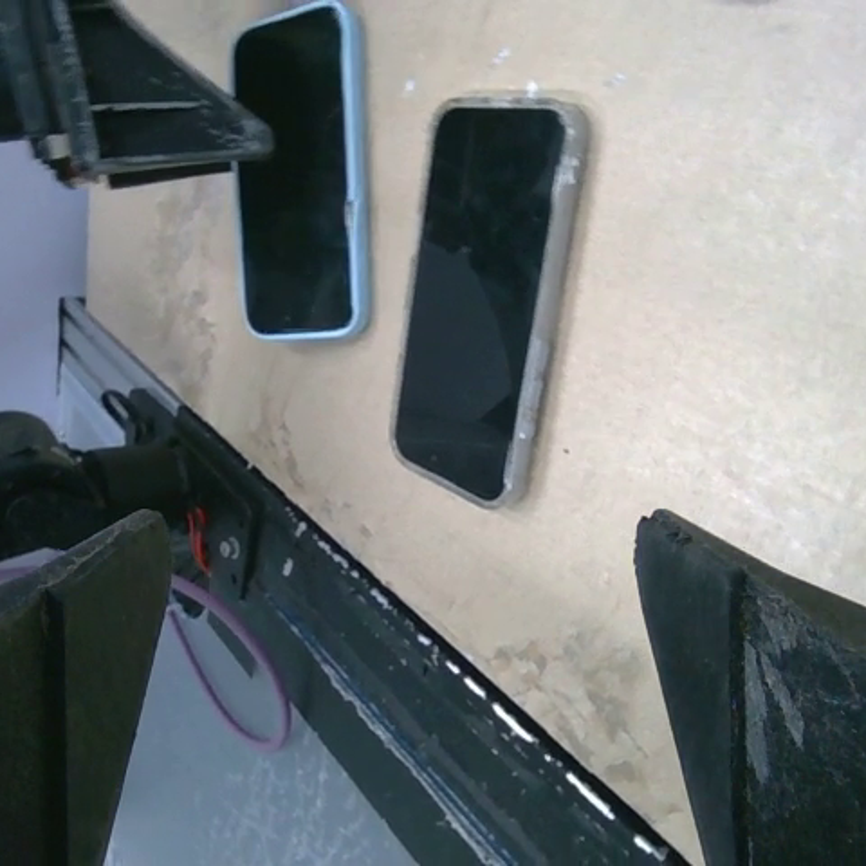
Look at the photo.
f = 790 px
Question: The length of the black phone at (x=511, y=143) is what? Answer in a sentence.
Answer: The estimated length of the black phone at (x=511, y=143) is 0.150 m.

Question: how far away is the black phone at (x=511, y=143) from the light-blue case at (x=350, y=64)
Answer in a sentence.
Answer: The actual distance between the light-blue case at (x=350, y=64) and the black phone at (x=511, y=143) is close to 0.112 m.

